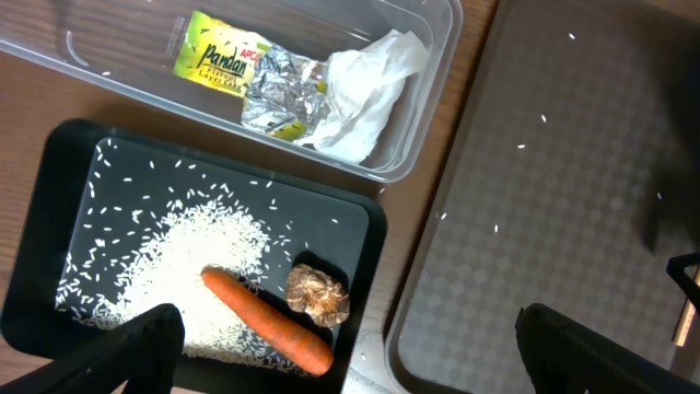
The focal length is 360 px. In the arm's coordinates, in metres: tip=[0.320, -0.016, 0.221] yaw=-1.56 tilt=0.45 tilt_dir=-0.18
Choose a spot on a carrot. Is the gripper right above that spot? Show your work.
Carrot: pixel (290, 338)
Going straight down, the gripper lands at: (329, 230)
Gap right in the image ~ -0.034 m
Gap up in the image ~ -0.090 m
Image right, in the arm's axes = (cos(yaw), sin(yaw)) = (cos(-1.56), sin(-1.56)) = (0.011, -1.000)
Image up, in the arm's axes = (-sin(yaw), cos(yaw)) = (1.000, 0.011)
Move = gap right * image right + gap up * image up = -0.034 * (0.011, -1.000) + (-0.090) * (1.000, 0.011) = (-0.090, 0.033) m
Goal = tip + move = (0.320, -0.016) + (-0.090, 0.033) = (0.230, 0.017) m
Length of the move = sqrt((-0.090)**2 + 0.033**2) = 0.096 m
Lined up (within 0.02 m)? 0.096 >= 0.02, so no
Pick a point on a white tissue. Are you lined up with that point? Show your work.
White tissue: pixel (368, 71)
Going straight down, the gripper lands at: (329, 230)
Gap right in the image ~ 0.028 m
Gap up in the image ~ 0.131 m
Image right, in the arm's axes = (cos(yaw), sin(yaw)) = (cos(-1.56), sin(-1.56)) = (0.011, -1.000)
Image up, in the arm's axes = (-sin(yaw), cos(yaw)) = (1.000, 0.011)
Move = gap right * image right + gap up * image up = 0.028 * (0.011, -1.000) + 0.131 * (1.000, 0.011) = (0.131, -0.027) m
Goal = tip + move = (0.320, -0.016) + (0.131, -0.027) = (0.451, -0.043) m
Length of the move = sqrt(0.131**2 + (-0.027)**2) = 0.134 m
Lined up (within 0.02 m)? 0.134 >= 0.02, so no
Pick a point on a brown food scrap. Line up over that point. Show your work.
Brown food scrap: pixel (317, 297)
Going straight down, the gripper lands at: (329, 230)
Gap right in the image ~ -0.011 m
Gap up in the image ~ -0.055 m
Image right, in the arm's axes = (cos(yaw), sin(yaw)) = (cos(-1.56), sin(-1.56)) = (0.011, -1.000)
Image up, in the arm's axes = (-sin(yaw), cos(yaw)) = (1.000, 0.011)
Move = gap right * image right + gap up * image up = -0.011 * (0.011, -1.000) + (-0.055) * (1.000, 0.011) = (-0.055, 0.010) m
Goal = tip + move = (0.320, -0.016) + (-0.055, 0.010) = (0.265, -0.006) m
Length of the move = sqrt((-0.055)**2 + 0.010**2) = 0.056 m
Already lined up (within 0.02 m)? 0.056 >= 0.02, so no
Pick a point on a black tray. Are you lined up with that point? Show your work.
Black tray: pixel (42, 333)
Going straight down, the gripper lands at: (329, 230)
Gap right in the image ~ -0.239 m
Gap up in the image ~ -0.083 m
Image right, in the arm's axes = (cos(yaw), sin(yaw)) = (cos(-1.56), sin(-1.56)) = (0.011, -1.000)
Image up, in the arm's axes = (-sin(yaw), cos(yaw)) = (1.000, 0.011)
Move = gap right * image right + gap up * image up = -0.239 * (0.011, -1.000) + (-0.083) * (1.000, 0.011) = (-0.086, 0.238) m
Goal = tip + move = (0.320, -0.016) + (-0.086, 0.238) = (0.234, 0.222) m
Length of the move = sqrt((-0.086)**2 + 0.238**2) = 0.253 m
Lined up (within 0.02 m)? 0.253 >= 0.02, so no
